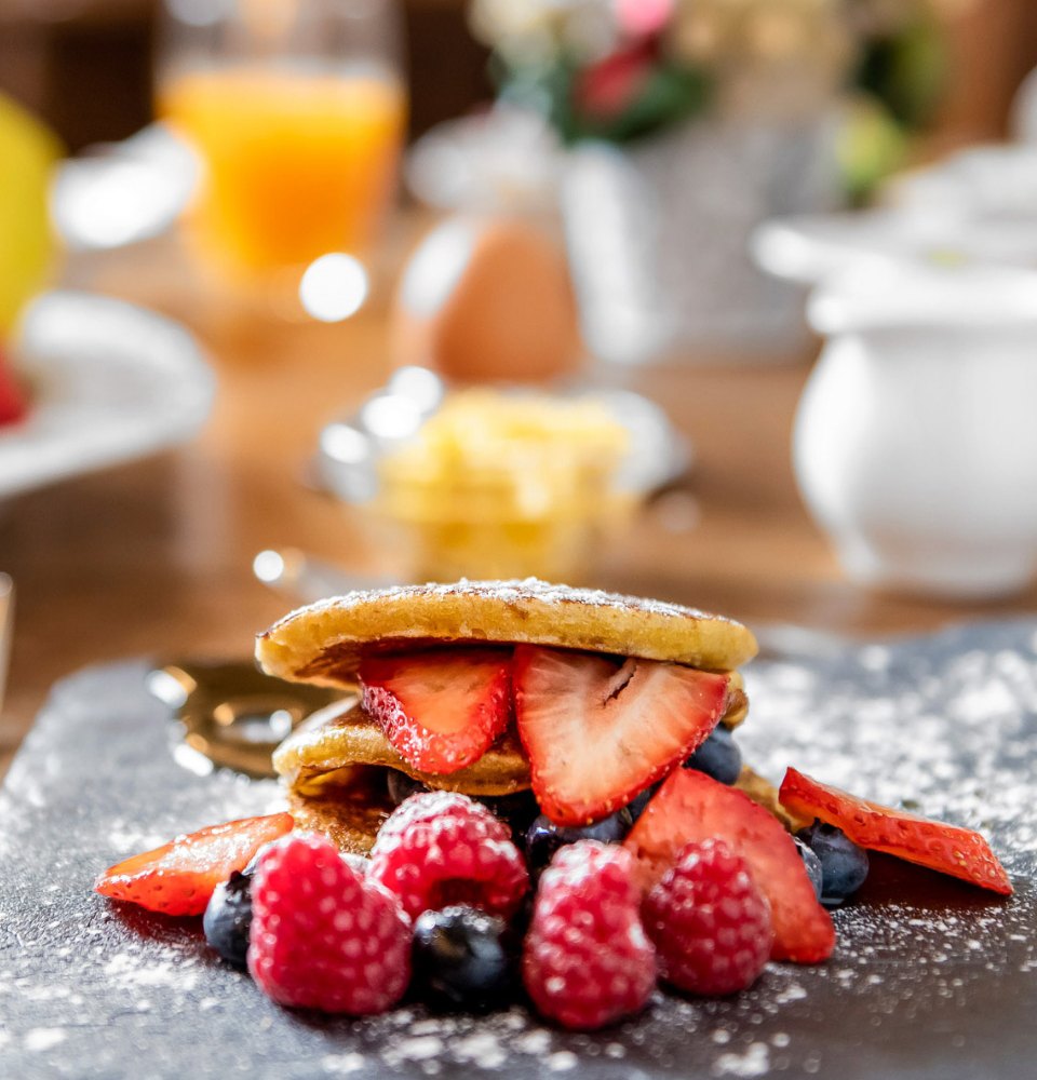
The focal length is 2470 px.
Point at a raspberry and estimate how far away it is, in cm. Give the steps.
Location: (589, 940)
Endpoints: (587, 1028), (589, 840)
Span in the image = √((589 - 587)² + (1028 - 840)²) = 188 px
Real span ≈ 2.3 cm
Distance = focal length · real span / span in the image = 2470 · 2.3 / 188 = 30.2 cm
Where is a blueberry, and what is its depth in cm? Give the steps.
Location: (462, 959)
Endpoints: (427, 912), (497, 1007)
Span in the image = √((497 - 427)² + (1007 - 912)²) = 118 px
Real span ≈ 1.5 cm
Distance = focal length · real span / span in the image = 2470 · 1.5 / 118 = 31.4 cm
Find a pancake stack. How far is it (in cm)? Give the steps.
Location: (494, 626)
Endpoints: (282, 743), (753, 652)
Span in the image = √((753 - 282)² + (743 - 652)²) = 480 px
Real span ≈ 6.7 cm
Distance = focal length · real span / span in the image = 2470 · 6.7 / 480 = 34.5 cm
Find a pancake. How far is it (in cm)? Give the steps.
Location: (494, 621)
Endpoints: (260, 634), (740, 625)
Span in the image = √((740 - 260)² + (634 - 625)²) = 480 px
Real span ≈ 6.6 cm
Distance = focal length · real span / span in the image = 2470 · 6.6 / 480 = 34.0 cm
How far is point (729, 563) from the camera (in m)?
0.544
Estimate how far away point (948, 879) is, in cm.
34.5
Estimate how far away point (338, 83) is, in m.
0.897
